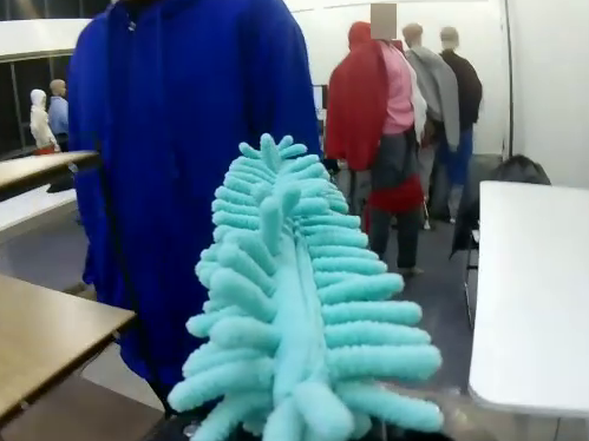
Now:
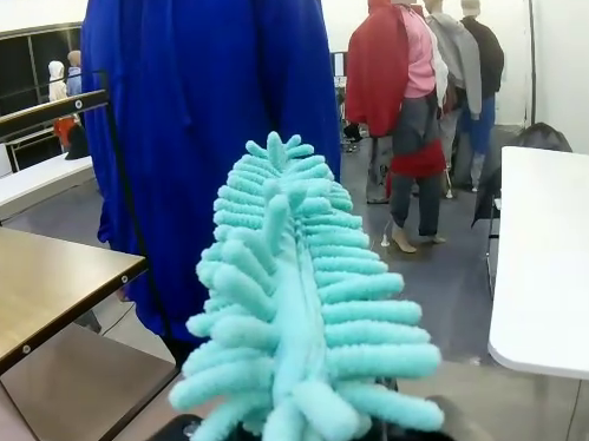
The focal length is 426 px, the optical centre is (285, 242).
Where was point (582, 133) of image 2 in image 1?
[560, 164]
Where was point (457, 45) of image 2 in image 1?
[436, 78]
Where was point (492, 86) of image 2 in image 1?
[470, 118]
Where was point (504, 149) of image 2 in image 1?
[482, 183]
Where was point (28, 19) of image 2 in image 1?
[12, 45]
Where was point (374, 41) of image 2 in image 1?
[354, 77]
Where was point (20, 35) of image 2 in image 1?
[3, 62]
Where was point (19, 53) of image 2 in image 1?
[2, 80]
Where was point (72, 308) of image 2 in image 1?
[67, 365]
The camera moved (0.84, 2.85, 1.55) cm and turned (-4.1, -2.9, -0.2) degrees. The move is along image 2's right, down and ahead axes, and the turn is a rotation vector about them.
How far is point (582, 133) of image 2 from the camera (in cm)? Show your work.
Same point in image 1: (560, 164)
Lens distortion: too large to triangulate
Depth ≈ 269.4 cm
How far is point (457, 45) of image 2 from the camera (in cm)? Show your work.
Same point in image 1: (436, 78)
Lens distortion: too large to triangulate
Depth ≈ 262.8 cm
